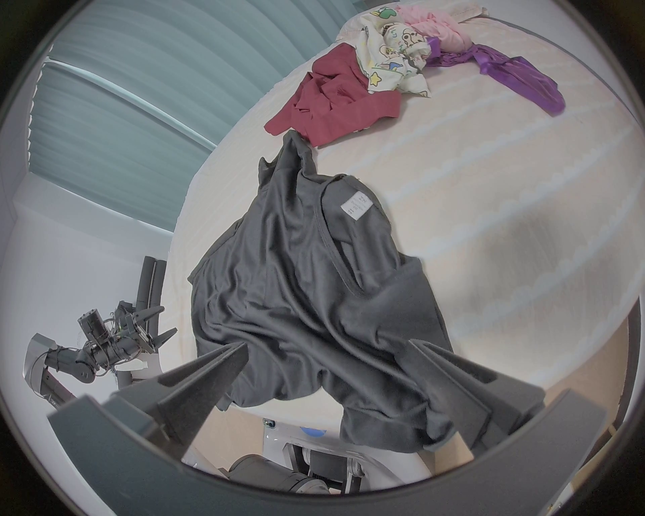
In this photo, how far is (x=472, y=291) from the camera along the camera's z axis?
12.1 cm

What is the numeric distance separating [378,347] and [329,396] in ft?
0.298

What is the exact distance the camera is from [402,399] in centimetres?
11.3

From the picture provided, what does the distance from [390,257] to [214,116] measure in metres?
1.744

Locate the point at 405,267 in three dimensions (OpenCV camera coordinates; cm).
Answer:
(7.5, 0.8, 14.7)

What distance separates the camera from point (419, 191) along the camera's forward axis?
0.170m

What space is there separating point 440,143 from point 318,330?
270 millimetres

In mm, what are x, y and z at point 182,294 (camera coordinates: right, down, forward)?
(-503, 130, 519)

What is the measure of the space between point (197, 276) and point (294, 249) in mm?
391

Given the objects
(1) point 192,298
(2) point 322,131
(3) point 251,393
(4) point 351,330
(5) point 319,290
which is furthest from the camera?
(1) point 192,298

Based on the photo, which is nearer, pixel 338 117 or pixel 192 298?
pixel 338 117

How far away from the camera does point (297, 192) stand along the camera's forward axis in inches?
10.10

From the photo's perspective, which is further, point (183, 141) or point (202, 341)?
point (183, 141)

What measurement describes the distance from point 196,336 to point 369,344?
42.2 centimetres

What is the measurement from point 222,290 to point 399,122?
16.83 inches

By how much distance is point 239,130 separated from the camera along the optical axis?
75.6 centimetres

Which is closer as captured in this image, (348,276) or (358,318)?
(358,318)

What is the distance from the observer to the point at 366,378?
5.13 inches

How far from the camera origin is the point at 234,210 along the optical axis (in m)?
0.420

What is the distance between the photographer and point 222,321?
288mm

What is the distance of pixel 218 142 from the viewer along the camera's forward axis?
1258 millimetres

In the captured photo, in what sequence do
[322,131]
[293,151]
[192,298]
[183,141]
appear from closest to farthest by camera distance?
[322,131]
[293,151]
[192,298]
[183,141]

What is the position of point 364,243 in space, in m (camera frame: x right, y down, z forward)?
(0.044, -0.016, 0.174)
